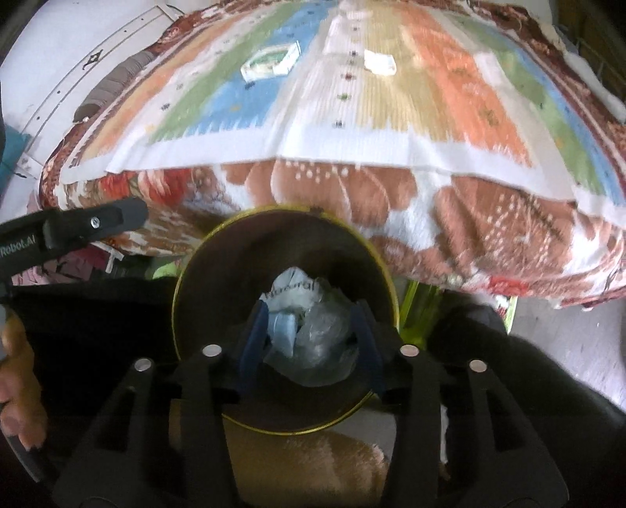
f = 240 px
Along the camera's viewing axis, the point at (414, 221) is 22.7 cm out.
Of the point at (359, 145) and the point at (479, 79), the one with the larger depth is the point at (479, 79).
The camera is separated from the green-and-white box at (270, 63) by 27.6 cm.
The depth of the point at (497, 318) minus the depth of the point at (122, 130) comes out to -11.7 cm.
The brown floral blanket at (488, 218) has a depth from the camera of 19.3 cm.
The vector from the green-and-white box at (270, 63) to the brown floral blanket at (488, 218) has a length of 35.2 cm.
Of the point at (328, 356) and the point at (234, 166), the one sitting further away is the point at (328, 356).
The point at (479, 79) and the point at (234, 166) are 40.9 cm apart.
